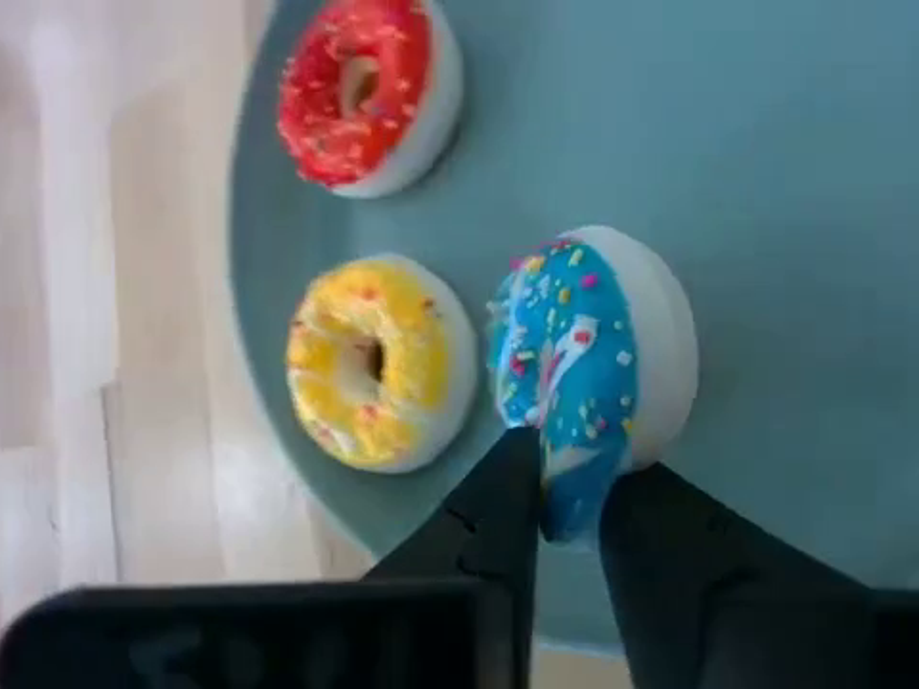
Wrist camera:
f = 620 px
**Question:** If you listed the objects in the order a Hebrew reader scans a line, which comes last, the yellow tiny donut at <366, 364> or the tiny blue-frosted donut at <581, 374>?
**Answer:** The yellow tiny donut.

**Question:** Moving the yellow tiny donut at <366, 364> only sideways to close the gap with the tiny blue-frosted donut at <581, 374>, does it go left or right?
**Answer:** Right.

